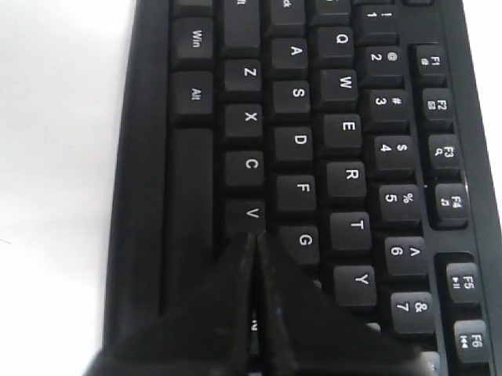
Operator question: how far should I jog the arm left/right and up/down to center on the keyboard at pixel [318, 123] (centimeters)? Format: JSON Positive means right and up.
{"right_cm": 2.5, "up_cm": 3.9}
